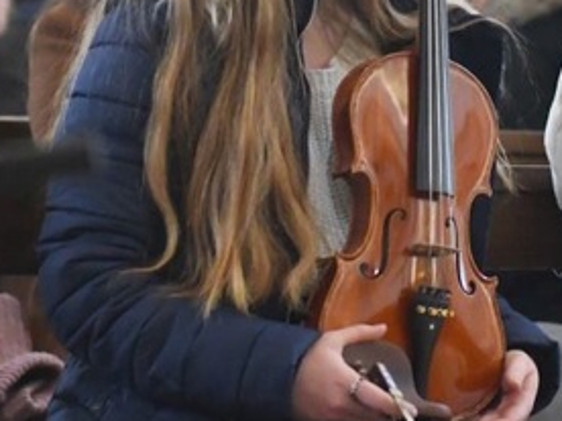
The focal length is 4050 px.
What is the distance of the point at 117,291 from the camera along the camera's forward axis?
4.51 m

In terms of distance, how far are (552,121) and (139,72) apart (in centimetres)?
83

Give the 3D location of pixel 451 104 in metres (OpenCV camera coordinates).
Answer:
(0.19, -0.12, 4.62)

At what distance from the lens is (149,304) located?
4.47 metres

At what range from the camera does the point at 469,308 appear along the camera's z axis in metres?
4.59

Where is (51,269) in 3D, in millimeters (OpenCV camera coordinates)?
(-259, 67, 4604)

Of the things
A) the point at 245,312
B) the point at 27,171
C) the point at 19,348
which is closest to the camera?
the point at 27,171

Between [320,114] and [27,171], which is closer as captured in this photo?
[27,171]

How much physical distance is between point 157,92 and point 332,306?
1.09 feet

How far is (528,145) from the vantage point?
19.1ft

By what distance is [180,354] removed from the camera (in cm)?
439

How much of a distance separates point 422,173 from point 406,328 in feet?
0.57

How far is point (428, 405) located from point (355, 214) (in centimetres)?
27

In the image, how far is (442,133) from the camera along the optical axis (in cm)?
456

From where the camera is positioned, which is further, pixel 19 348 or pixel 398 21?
pixel 19 348

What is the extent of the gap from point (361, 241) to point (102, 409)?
36 centimetres

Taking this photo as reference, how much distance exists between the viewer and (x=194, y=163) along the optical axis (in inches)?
181

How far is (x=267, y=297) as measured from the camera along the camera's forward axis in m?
4.60

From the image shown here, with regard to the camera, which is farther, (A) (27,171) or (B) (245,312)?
(B) (245,312)

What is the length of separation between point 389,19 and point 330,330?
698mm

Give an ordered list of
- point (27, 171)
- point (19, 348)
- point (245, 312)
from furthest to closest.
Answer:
1. point (19, 348)
2. point (245, 312)
3. point (27, 171)

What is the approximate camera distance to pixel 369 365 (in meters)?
4.44

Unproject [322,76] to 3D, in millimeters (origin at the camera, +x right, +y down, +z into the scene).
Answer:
(50, -161, 4867)
